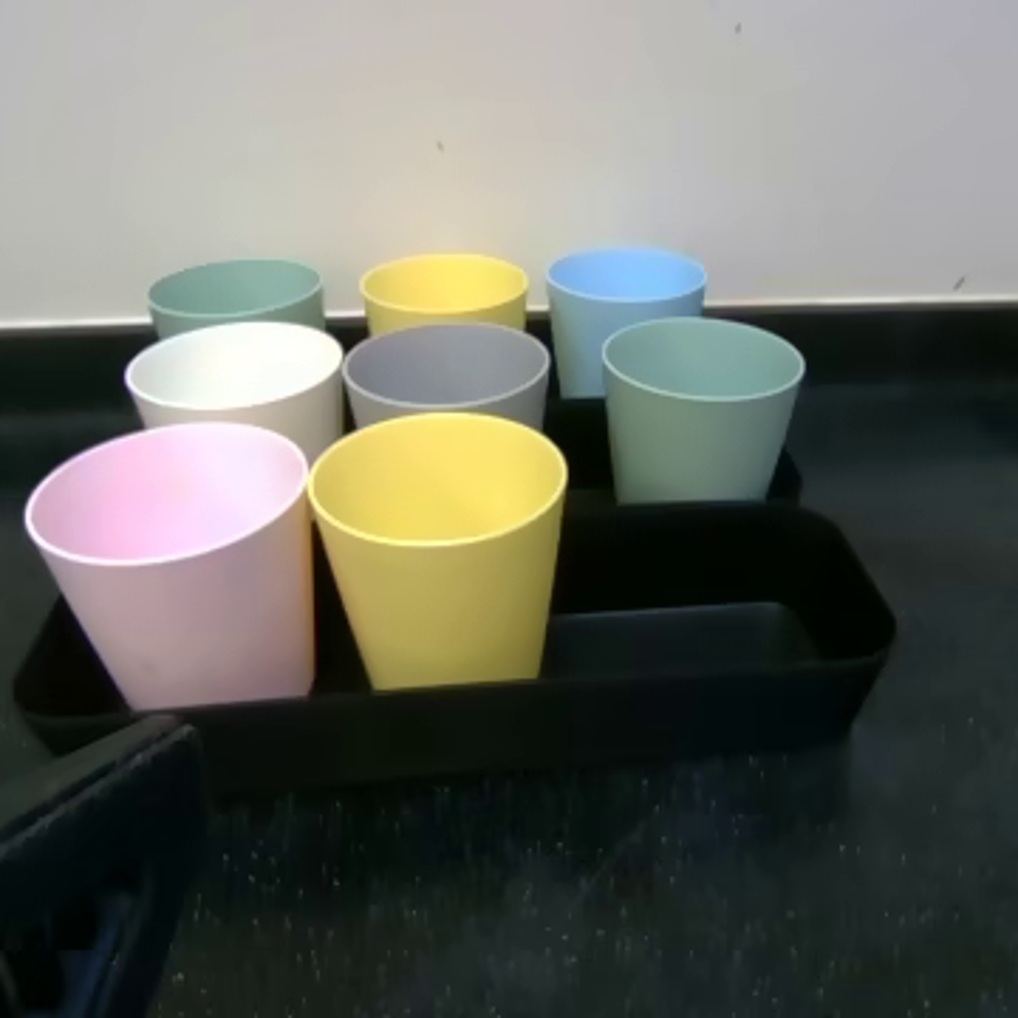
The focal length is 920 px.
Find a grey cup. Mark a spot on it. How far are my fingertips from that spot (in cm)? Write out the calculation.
Where the fingertips would meet: pixel (596, 851), depth ~ 9.6 cm
Grey cup: pixel (448, 380), depth ~ 38.4 cm
Ahead = object depth - fingertip depth = 38.4 - 9.6 = 28.8 cm
Right of the fingertips ~ -6.1 cm
Down from the fingertips ~ -9.1 cm
Distance = sqrt(ahead**2 + right**2 + down**2) = sqrt(28.8**2 + (-6.1)**2 + (-9.1)**2) = 30.8 cm
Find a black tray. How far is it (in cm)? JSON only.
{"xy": [810, 665], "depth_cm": 27.9}
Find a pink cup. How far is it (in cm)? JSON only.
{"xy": [173, 566], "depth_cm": 23.8}
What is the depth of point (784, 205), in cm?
49.0
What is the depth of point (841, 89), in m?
0.462
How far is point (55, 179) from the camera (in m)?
0.440
